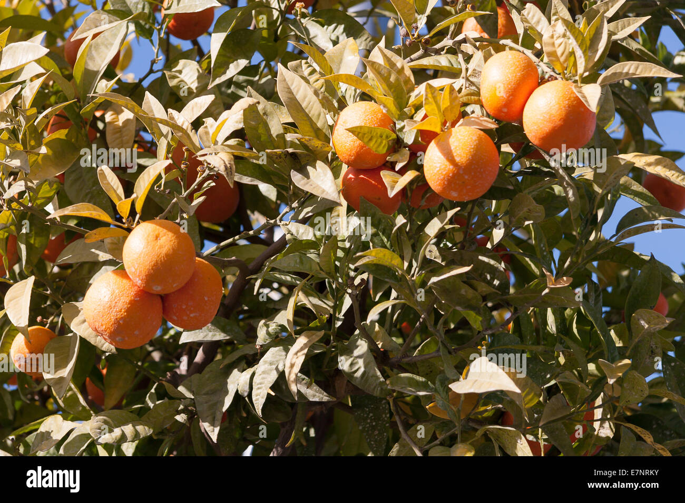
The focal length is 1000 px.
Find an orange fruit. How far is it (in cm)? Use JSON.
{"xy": [122, 311], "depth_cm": 86.6}
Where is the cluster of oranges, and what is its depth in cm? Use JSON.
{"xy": [463, 146], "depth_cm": 81.5}
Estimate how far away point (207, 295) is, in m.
0.890
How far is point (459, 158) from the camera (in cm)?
81.1
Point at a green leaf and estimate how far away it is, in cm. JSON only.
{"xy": [644, 288], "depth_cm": 102.1}
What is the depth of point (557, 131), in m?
0.809
